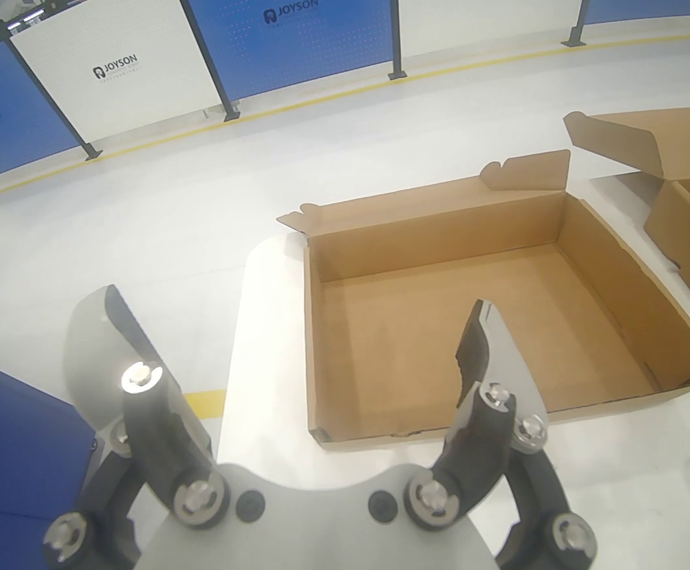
Q: Let me know the depth of pixel column 566, row 46.
A: Pixel column 566, row 46 has a depth from the camera of 2.64 meters.
Q: What distance separates pixel column 129, row 0 from the camera?
A: The picture puts pixel column 129, row 0 at a depth of 2.02 meters.
Q: Is it the case that pixel column 577, row 228 lies farther from the camera than pixel column 406, row 461?
A: yes
